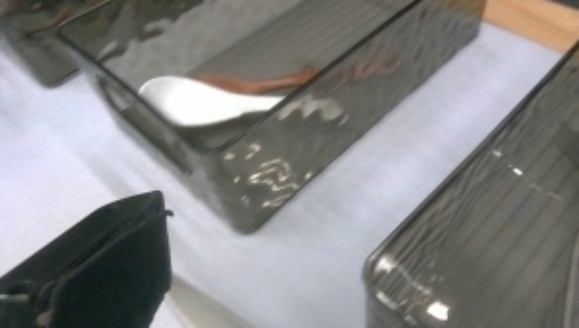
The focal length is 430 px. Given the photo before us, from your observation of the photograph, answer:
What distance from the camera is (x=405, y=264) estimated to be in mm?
179

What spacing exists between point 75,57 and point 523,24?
0.350 metres

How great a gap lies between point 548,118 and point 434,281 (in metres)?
0.129

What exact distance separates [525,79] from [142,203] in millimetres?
303

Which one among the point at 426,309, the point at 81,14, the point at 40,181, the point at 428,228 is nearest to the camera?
the point at 428,228

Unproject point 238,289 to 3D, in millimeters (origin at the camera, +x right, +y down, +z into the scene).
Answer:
(-27, 67, 228)

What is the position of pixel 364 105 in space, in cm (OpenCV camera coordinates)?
(4.6, -3.6, 26.1)

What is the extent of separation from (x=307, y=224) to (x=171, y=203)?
0.087 meters

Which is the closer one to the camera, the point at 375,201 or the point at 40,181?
the point at 375,201

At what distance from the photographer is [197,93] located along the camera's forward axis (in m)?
0.297

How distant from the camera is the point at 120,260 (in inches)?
2.78

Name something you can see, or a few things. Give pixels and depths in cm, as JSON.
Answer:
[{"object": "metal fork", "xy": [576, 262], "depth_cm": 20.7}, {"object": "white spoon", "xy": [214, 99], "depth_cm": 29.5}]

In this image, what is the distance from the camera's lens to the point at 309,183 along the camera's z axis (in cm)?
26.6

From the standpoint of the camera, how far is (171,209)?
0.877 ft

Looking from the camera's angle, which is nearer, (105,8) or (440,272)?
(440,272)

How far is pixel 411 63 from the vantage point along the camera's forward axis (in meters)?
0.276

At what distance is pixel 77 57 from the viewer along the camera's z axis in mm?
262

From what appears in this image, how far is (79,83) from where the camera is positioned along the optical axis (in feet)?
1.173
